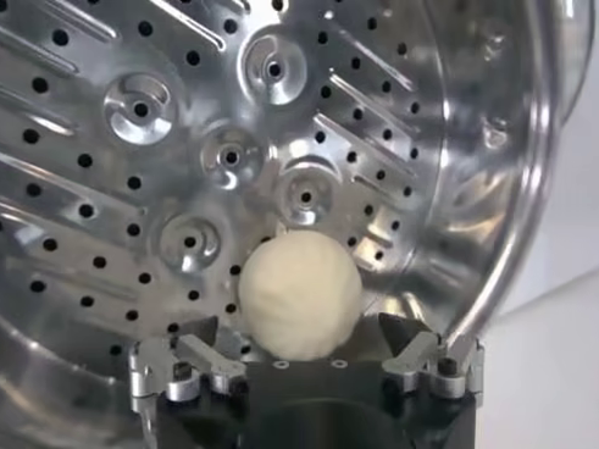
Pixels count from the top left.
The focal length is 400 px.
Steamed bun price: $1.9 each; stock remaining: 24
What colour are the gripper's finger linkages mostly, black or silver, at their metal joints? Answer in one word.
Silver
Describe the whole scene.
A robot gripper is positioned over a round, pale, dough-like object. The object rests in a shiny metal steamer or pan with many small holes and raised ridges. A plain white surface is visible at the right side.
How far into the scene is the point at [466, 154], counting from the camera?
24.3cm.
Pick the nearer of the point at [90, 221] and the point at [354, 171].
The point at [90, 221].
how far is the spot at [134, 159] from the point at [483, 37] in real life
18.3cm.
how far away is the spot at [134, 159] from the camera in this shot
19.1cm.
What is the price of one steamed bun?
One steamed bun costs $1.9.
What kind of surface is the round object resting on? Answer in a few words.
A shiny, perforated metal surface
